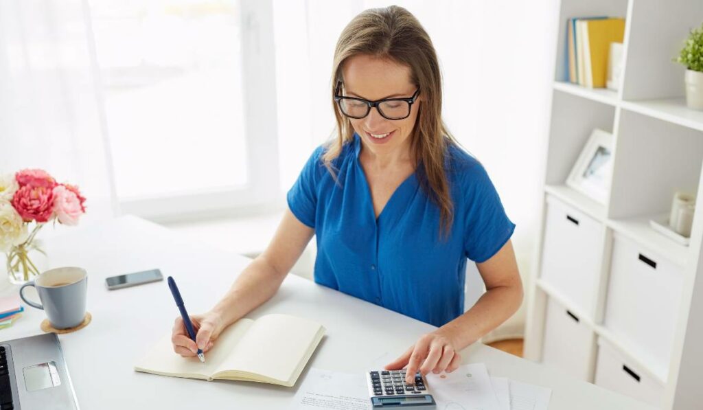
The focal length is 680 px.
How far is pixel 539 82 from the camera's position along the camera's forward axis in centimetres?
262

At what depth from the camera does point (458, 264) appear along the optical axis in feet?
5.00

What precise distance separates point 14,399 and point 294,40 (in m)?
1.69

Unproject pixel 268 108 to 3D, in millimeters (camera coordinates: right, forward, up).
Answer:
(-318, 2600, 370)

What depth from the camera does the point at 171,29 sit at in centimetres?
244

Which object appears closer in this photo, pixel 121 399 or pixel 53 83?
pixel 121 399

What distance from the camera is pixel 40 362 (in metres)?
1.25

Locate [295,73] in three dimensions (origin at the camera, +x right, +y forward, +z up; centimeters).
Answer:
(-21, 254, 49)

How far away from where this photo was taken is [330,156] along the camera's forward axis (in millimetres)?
1576

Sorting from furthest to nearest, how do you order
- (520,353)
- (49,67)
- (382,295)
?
1. (520,353)
2. (49,67)
3. (382,295)

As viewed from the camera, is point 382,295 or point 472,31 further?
point 472,31

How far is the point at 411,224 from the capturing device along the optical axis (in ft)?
4.83

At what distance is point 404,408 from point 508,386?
0.65ft

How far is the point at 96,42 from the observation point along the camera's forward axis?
2.33m

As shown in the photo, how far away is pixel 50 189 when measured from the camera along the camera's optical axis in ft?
4.87

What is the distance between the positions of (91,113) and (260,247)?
73 cm

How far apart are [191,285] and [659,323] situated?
1.26 metres

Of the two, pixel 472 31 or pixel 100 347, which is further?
pixel 472 31

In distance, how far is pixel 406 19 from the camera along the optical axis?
4.51 ft

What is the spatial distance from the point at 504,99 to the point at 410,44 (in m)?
1.34

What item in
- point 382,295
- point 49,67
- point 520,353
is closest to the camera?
point 382,295

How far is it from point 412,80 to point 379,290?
49cm

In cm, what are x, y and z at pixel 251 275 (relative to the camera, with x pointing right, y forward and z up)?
(-22, 151, -16)
